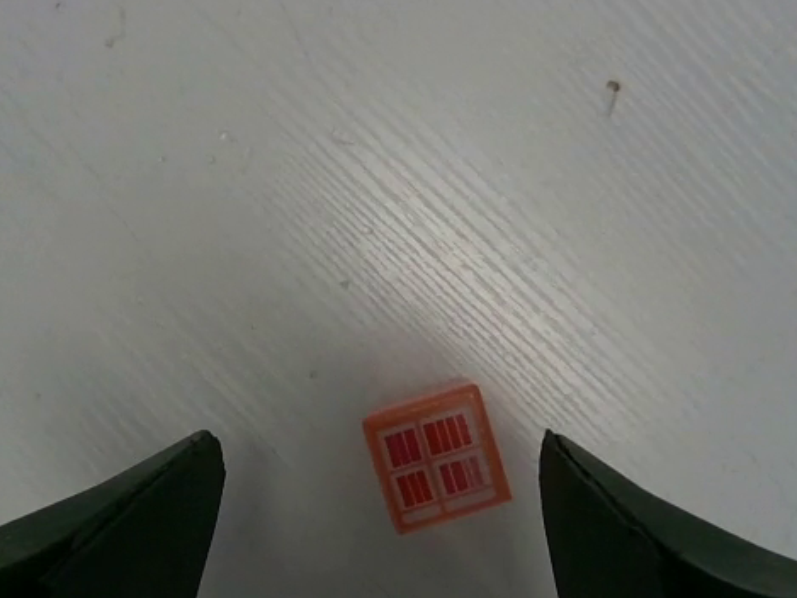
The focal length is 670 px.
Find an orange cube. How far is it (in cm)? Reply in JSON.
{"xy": [432, 440], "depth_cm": 15.9}
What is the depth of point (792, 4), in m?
0.181
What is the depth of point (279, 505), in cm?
19.0
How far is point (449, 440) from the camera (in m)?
0.159
